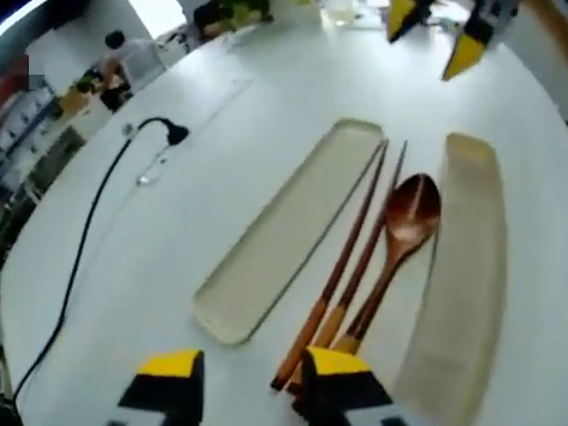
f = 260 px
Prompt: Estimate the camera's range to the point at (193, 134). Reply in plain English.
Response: The camera is separated from the point at (193, 134) by 0.34 m.

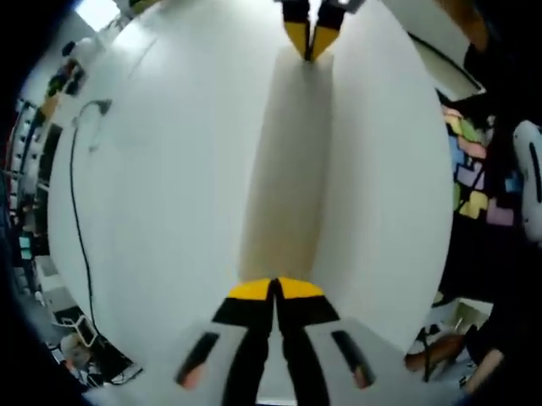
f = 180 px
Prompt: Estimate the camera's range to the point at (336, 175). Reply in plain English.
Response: The camera is separated from the point at (336, 175) by 0.15 m.

